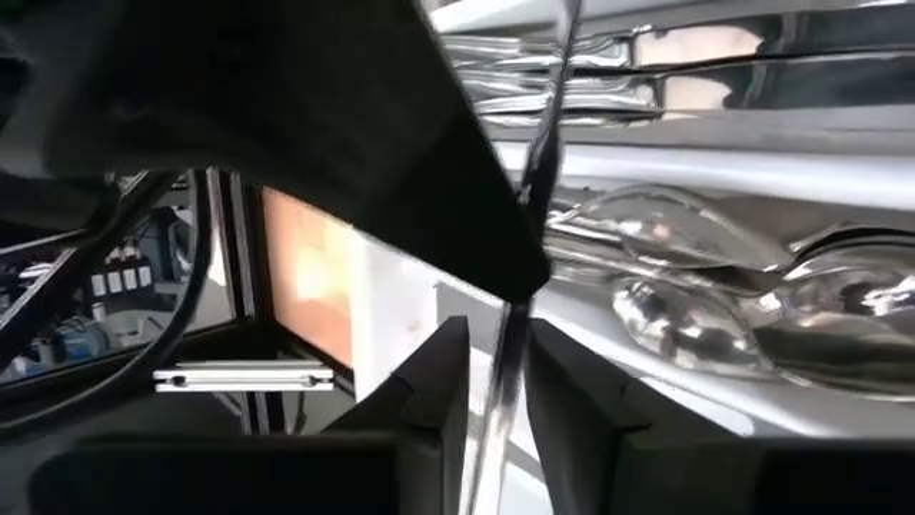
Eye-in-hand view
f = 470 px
Estimate how far the slim silver shaft at column 512, row 345 sits to the left or right of the gripper tips. Use metres.
Answer: 0.002 m right
The slim silver shaft at column 512, row 345 is how far from the camera?
a) 0.051 m b) 0.026 m c) 0.100 m d) 0.013 m
Answer: c) 0.100 m
